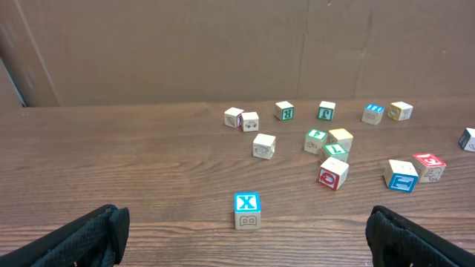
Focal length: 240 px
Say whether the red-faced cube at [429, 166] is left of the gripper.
No.
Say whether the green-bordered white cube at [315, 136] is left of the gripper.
No.
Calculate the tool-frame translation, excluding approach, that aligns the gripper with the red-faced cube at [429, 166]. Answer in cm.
The gripper should go 26 centimeters right and 11 centimeters down.
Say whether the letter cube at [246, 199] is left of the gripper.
No.
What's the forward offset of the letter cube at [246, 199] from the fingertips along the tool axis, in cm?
15 centimeters forward.
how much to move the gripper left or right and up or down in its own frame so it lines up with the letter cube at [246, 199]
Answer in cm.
To center the letter cube at [246, 199] on the tool axis, the gripper moves 1 centimeter right and 12 centimeters down.
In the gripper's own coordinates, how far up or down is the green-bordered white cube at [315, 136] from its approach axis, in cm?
Shift 11 centimeters down.
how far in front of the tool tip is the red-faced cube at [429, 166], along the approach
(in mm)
Roughly 207 millimeters ahead of the tips.
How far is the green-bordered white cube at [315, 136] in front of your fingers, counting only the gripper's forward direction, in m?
The green-bordered white cube at [315, 136]: 0.29 meters.
